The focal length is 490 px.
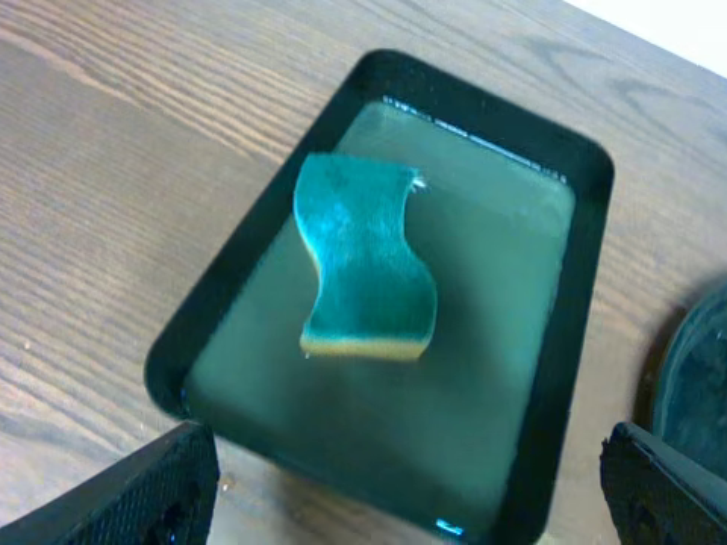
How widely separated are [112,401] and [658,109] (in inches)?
18.54

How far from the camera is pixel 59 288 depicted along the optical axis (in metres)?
0.266

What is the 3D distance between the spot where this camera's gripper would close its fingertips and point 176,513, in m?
0.041

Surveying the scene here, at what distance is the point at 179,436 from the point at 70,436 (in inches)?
7.29

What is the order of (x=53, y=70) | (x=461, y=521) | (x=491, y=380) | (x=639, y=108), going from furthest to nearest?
1. (x=639, y=108)
2. (x=53, y=70)
3. (x=491, y=380)
4. (x=461, y=521)

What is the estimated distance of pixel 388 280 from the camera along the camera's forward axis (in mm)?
259

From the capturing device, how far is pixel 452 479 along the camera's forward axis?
244 millimetres

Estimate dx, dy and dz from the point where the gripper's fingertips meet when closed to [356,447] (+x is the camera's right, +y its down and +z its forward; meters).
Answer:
(-0.011, 0.053, 0.151)

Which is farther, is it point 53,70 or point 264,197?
point 53,70

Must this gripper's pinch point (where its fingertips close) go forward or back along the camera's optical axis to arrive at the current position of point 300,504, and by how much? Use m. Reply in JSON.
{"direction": "forward", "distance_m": 0.136}

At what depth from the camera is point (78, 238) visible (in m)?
0.280

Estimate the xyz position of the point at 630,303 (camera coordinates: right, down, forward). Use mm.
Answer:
(180, 21, 314)

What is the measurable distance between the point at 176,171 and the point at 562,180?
0.262 m

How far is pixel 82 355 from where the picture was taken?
0.826 ft

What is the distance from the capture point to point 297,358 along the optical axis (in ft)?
0.862

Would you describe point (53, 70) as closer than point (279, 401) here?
No

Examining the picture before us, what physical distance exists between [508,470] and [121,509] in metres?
0.222

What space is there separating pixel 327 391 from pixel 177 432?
0.572 ft

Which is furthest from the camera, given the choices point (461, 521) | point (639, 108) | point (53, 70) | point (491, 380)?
point (639, 108)

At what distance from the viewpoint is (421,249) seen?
30.6 cm

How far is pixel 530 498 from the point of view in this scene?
0.761ft

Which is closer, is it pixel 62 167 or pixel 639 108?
pixel 62 167

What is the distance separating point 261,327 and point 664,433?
0.236 metres

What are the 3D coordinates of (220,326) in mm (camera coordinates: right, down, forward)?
(-73, 28, 263)

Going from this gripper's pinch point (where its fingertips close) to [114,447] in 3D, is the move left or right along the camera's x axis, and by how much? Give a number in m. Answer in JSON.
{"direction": "left", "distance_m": 0.121}

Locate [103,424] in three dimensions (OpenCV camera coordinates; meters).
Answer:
(-0.119, 0.070, 0.238)

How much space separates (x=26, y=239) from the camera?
27.6 cm
